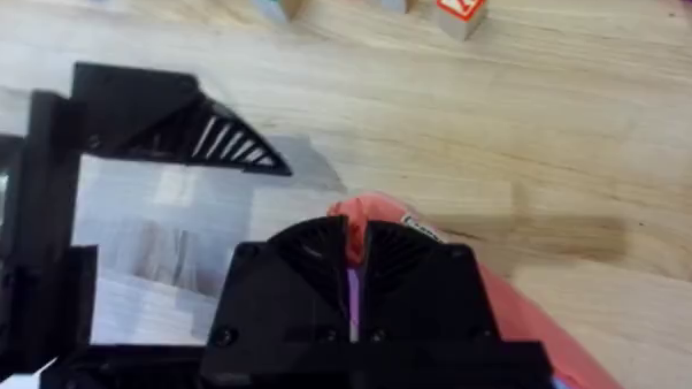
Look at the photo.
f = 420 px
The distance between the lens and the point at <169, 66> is 0.38 m.
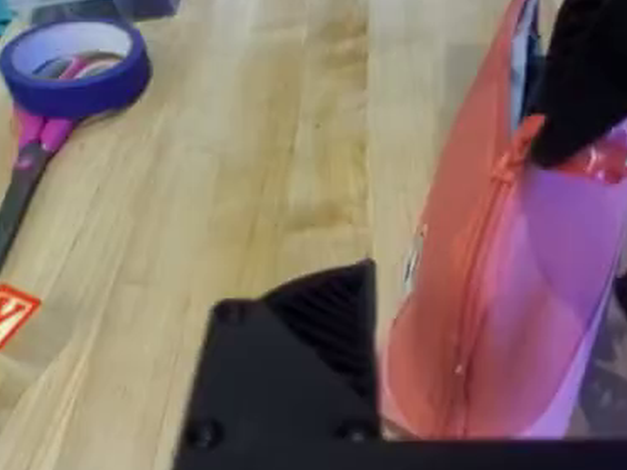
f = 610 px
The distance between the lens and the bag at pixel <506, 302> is 0.21 m.
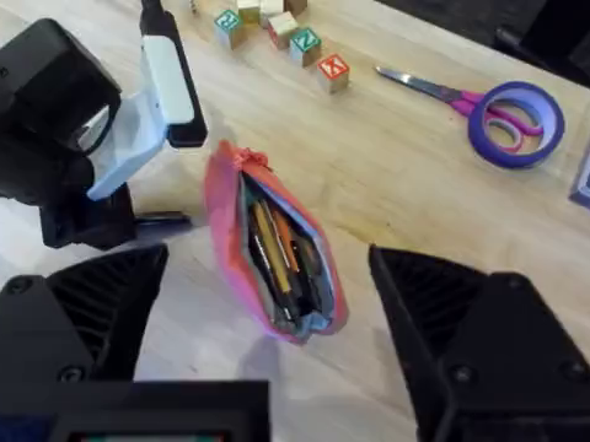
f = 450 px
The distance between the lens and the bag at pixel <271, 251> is 0.47 m.
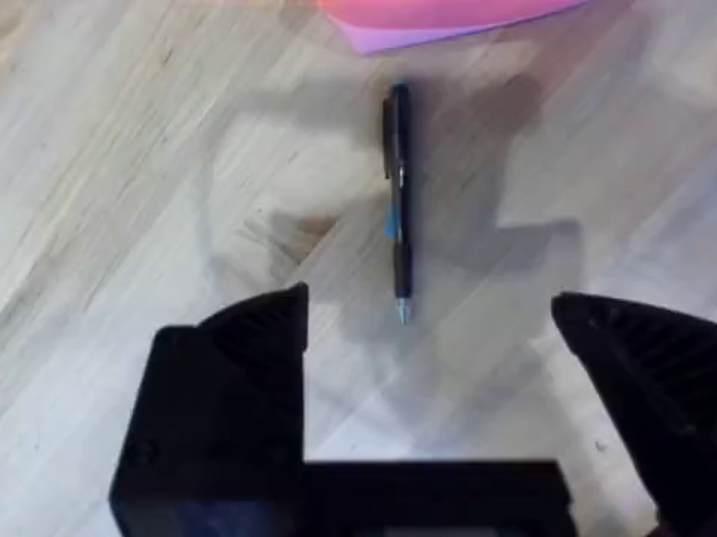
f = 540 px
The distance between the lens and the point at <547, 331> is 0.35 m.
